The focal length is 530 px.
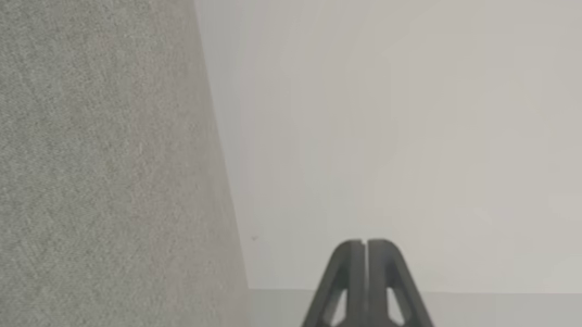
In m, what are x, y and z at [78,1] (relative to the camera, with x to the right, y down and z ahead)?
(-0.088, -0.068, 0.233)

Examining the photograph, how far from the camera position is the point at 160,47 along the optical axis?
0.31 m

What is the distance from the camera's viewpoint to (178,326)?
0.34 metres

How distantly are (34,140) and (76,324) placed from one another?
0.08m

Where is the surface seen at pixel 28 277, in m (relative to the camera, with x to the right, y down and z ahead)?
(-0.094, 0.041, 0.205)

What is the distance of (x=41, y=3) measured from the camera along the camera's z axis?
21.1 centimetres

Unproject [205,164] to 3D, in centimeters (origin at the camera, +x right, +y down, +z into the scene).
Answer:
(-6.1, -0.1, 39.8)

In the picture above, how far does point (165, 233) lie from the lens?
0.32m

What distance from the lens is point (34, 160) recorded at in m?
0.21

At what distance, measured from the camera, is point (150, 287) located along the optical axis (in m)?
0.30

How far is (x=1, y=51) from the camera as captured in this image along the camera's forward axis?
7.52 inches

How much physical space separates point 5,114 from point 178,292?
6.90 inches

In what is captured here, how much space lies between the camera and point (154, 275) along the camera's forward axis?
303 mm

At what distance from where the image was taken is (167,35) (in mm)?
326
